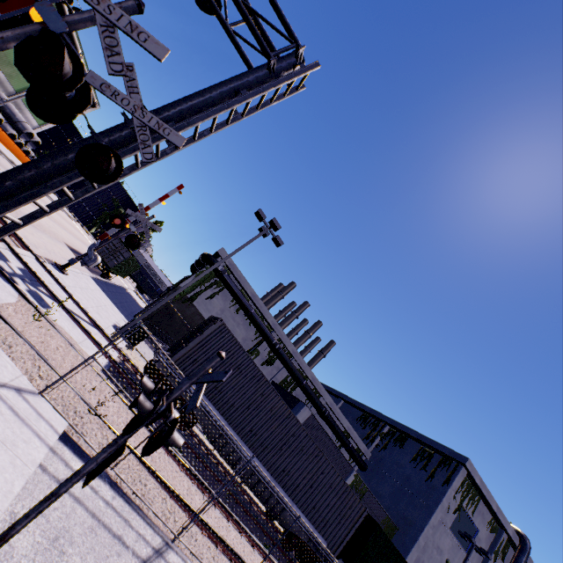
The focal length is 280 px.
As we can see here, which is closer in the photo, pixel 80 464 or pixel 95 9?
pixel 95 9

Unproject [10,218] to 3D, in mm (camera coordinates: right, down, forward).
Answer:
(-4583, -1062, 4754)

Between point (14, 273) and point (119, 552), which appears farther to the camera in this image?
point (14, 273)

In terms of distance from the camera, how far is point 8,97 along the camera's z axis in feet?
124

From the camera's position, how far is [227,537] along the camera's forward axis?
27.3 ft

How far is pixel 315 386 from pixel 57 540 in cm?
3074

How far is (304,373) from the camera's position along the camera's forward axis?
32500mm

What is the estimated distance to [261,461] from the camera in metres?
12.2

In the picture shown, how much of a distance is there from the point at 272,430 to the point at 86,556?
929 cm

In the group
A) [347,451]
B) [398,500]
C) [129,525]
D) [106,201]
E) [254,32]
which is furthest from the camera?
[106,201]

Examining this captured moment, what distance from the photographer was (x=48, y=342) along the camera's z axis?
6.93 metres

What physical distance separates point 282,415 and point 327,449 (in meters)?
14.9

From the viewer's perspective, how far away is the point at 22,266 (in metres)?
9.30

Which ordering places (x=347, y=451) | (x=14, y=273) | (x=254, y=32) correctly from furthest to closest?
(x=347, y=451) > (x=14, y=273) > (x=254, y=32)

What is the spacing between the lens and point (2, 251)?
8.70m

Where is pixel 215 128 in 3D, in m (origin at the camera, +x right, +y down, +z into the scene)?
(-1.56, -3.64, 6.71)

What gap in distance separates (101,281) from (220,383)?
17.8m

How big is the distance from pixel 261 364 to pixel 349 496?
1781cm

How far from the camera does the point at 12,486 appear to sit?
11.4 ft

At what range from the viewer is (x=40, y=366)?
5.79 meters

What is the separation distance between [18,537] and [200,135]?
7331 millimetres

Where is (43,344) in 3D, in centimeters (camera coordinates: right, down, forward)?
(-560, 148, 662)

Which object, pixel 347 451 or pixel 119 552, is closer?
pixel 119 552
